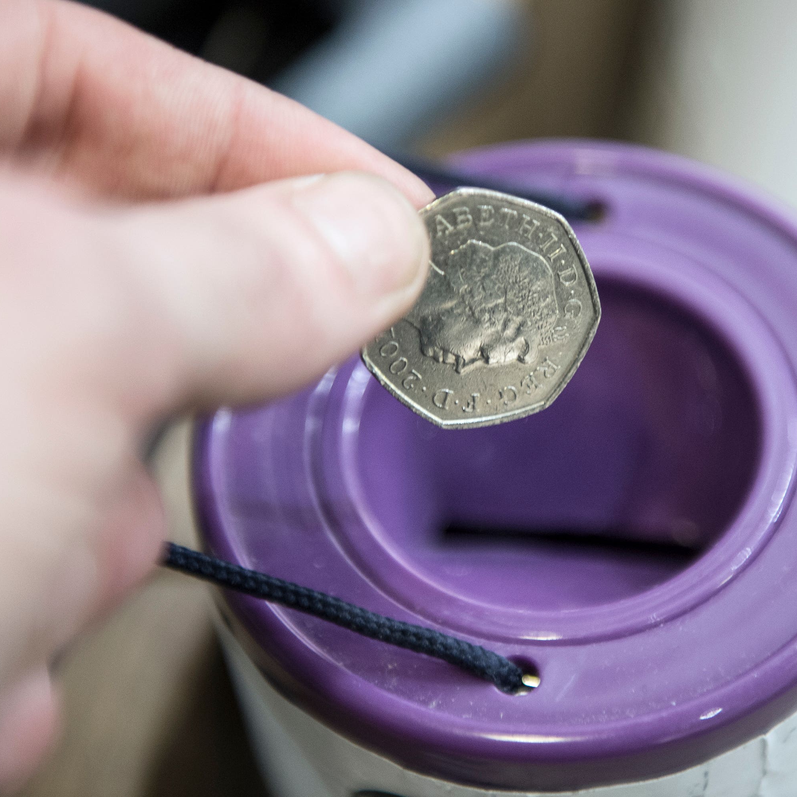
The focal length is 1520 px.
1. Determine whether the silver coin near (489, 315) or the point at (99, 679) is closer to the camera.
The silver coin near (489, 315).
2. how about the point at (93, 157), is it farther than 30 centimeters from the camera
Nope.
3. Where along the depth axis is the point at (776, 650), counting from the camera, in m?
Around 0.164 meters.
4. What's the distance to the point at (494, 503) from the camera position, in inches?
Around 8.8 inches.
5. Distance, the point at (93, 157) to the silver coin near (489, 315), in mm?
Around 59 millimeters.
